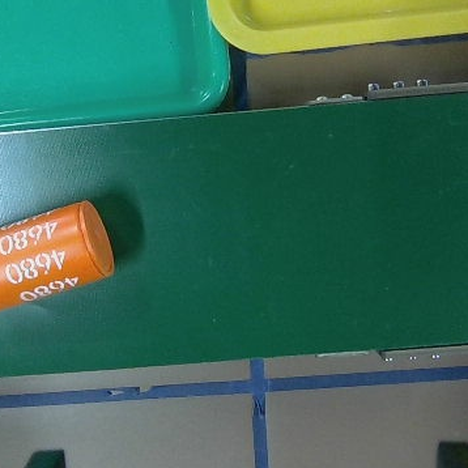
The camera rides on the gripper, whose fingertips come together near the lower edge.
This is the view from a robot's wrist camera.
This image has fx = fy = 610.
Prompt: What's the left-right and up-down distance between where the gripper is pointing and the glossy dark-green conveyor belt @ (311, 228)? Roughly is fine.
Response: 2 inches to the right, 2 inches up.

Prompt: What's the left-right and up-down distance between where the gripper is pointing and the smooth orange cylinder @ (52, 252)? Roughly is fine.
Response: 4 inches to the left, 1 inch up.

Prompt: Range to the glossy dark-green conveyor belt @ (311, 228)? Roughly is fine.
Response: Approx. 14 inches.

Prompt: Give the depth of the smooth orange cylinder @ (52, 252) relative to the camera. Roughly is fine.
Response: Approx. 13 inches.

